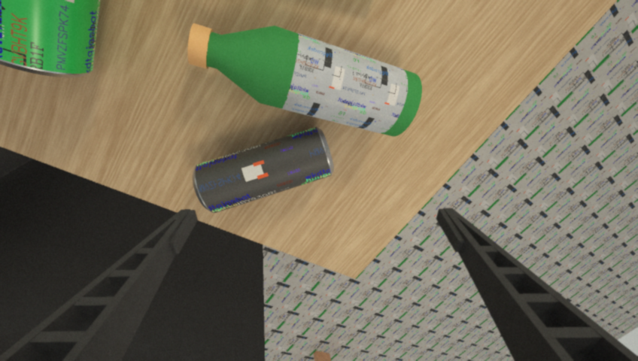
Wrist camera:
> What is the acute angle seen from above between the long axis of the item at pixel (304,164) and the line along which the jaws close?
14°
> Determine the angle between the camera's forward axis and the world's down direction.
31°
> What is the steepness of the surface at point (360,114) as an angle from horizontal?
26°
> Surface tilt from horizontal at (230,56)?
26°
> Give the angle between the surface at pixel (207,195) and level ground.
11°
